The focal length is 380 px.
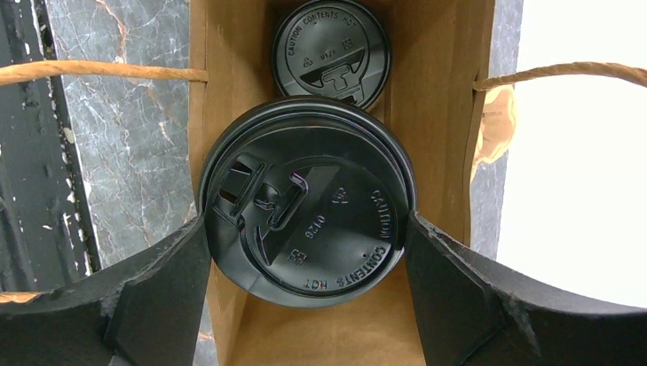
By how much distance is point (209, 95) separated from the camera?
16.9 centimetres

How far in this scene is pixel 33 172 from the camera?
28.7 cm

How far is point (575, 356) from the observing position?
5.5cm

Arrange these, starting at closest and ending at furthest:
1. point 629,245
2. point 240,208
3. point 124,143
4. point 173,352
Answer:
point 173,352 → point 240,208 → point 124,143 → point 629,245

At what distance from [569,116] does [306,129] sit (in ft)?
2.309

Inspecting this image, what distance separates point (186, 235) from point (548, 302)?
0.315ft

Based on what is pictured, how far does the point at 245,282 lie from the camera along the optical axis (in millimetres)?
150

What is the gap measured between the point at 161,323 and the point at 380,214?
0.082 metres

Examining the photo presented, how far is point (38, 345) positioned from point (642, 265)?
0.828 metres

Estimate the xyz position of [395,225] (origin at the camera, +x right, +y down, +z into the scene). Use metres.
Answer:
(0.027, 0.016, 0.145)

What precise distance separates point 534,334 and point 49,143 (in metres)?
0.340

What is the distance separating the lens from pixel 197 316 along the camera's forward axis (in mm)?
123

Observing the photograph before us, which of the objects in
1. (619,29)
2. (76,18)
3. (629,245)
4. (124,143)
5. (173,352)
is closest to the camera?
(173,352)

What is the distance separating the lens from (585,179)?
2.227 feet

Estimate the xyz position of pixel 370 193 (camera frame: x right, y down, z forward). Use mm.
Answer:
(17, 4, 141)

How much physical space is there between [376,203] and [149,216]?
276 mm

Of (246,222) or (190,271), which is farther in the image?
(246,222)

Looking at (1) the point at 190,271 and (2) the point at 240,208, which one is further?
(2) the point at 240,208

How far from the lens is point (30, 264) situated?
0.974ft

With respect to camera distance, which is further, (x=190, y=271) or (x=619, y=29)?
(x=619, y=29)

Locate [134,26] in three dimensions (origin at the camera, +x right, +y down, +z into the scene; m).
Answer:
(-0.156, -0.129, 0.309)

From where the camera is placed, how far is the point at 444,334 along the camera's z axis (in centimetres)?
10.4

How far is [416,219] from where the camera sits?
13.8 centimetres
